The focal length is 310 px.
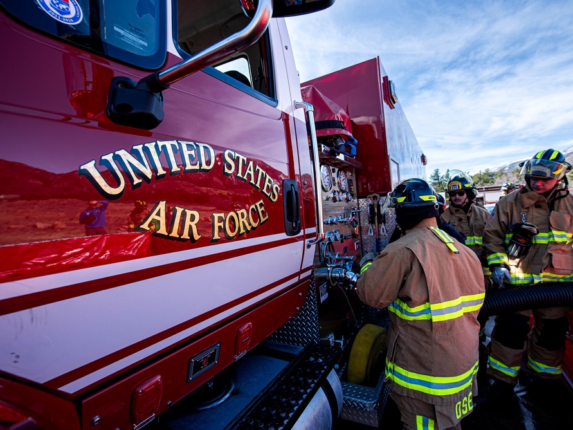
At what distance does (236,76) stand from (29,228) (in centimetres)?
151

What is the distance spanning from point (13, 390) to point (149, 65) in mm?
996

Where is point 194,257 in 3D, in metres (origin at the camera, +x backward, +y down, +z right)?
(-1.15, 0.15, -0.33)

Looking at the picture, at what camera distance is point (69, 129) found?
833 millimetres

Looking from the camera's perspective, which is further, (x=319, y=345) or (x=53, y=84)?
(x=319, y=345)

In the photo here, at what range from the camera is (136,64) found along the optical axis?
1.07m

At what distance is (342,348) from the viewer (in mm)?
2125

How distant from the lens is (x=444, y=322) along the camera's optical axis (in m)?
1.72

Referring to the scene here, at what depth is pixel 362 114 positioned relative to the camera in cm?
365

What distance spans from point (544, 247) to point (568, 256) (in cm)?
21

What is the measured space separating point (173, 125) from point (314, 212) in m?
1.13

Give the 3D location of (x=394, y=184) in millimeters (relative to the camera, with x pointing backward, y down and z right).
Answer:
(-3865, -380, 1351)

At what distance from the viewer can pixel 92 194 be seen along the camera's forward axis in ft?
2.83

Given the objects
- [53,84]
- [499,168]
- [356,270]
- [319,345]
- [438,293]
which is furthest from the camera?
[499,168]

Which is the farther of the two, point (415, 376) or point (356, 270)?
point (356, 270)

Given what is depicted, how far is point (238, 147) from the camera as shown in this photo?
4.64 feet

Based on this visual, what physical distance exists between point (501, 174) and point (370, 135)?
7290 centimetres

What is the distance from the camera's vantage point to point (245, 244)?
4.62 ft

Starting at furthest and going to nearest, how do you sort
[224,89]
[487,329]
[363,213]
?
[487,329]
[363,213]
[224,89]

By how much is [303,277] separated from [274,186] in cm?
67

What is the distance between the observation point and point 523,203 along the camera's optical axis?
2919 mm

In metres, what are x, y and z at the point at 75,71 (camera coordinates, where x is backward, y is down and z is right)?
(-0.88, -0.39, -0.57)

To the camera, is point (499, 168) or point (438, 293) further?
point (499, 168)
